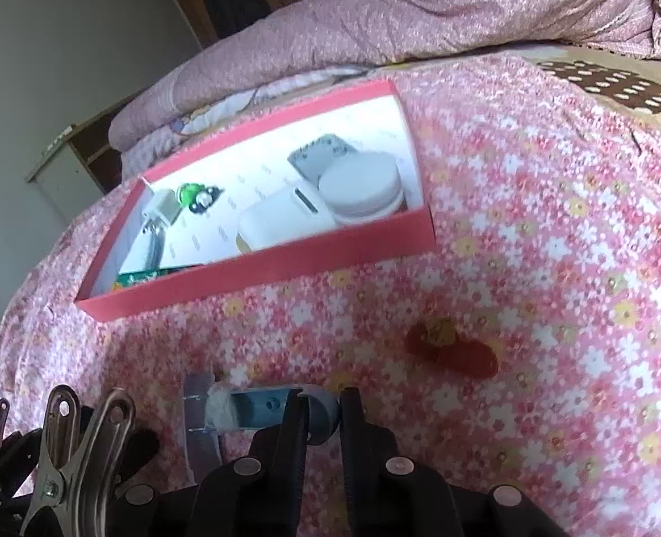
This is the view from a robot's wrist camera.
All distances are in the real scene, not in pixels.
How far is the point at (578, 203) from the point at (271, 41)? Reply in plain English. The distance from the point at (578, 203) to the point at (271, 41) is 0.759 meters.
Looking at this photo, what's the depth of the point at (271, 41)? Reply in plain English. From where the picture was taken, the point at (271, 41) is about 0.671 meters away.
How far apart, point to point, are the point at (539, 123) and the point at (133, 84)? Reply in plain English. The direct distance between the point at (539, 123) and the point at (133, 84) works out to 2.677 meters.
